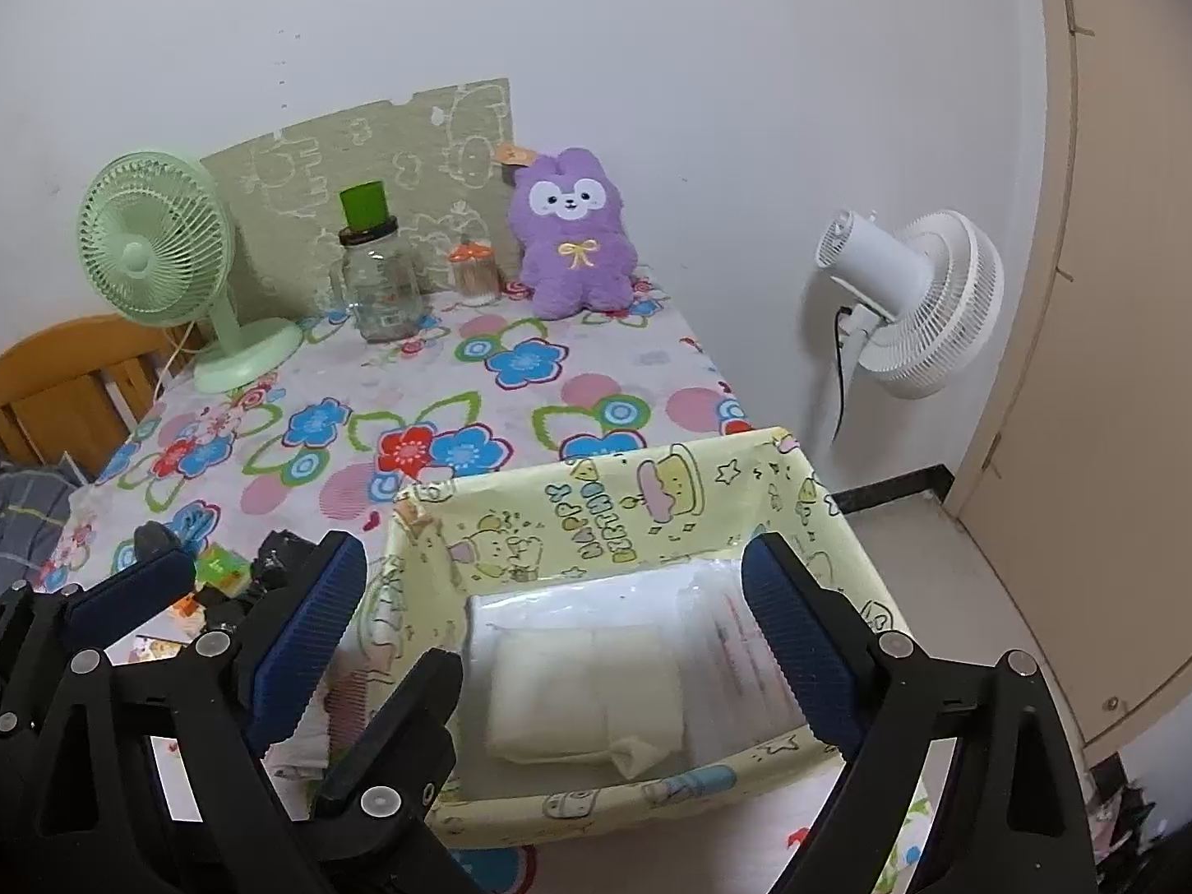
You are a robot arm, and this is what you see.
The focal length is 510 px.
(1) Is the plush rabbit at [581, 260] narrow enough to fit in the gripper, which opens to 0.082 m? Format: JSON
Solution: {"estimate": false}
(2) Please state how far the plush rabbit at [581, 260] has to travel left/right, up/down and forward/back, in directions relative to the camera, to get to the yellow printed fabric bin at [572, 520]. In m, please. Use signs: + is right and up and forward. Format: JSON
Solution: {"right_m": -0.023, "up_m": -0.216, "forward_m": -0.310}
